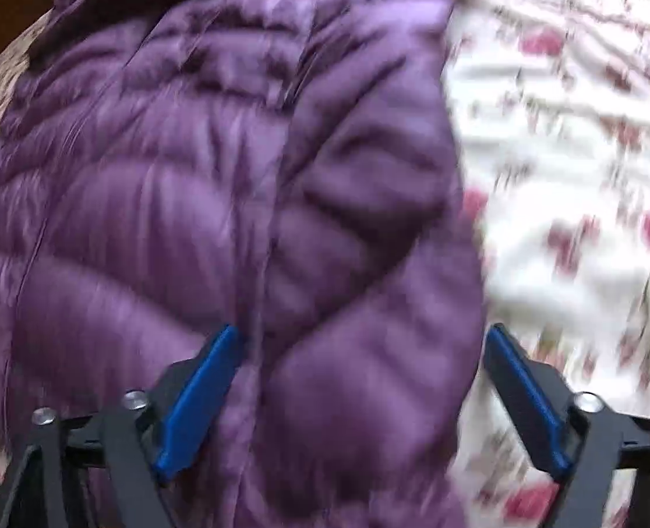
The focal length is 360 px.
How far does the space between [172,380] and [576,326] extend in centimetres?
12.9

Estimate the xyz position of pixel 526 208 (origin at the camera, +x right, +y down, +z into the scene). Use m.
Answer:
(0.081, -0.022, 0.128)

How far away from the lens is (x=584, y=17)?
143mm

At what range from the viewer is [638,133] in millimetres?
115

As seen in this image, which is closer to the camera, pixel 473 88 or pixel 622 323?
pixel 622 323

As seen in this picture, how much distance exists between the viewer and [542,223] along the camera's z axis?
124mm

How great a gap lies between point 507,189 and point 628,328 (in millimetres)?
76

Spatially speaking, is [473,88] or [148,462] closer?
[148,462]

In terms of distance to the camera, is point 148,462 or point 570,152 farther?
point 570,152

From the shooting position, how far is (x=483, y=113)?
0.145 m

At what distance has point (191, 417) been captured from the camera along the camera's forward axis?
79 millimetres

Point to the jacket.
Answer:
(184, 167)

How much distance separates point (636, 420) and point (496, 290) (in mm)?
72

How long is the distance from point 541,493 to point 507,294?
3.01 inches

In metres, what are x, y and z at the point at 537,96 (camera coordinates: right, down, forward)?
(0.104, -0.081, 0.140)

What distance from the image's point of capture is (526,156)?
0.440 feet

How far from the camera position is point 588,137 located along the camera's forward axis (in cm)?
12.7

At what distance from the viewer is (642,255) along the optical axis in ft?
0.330
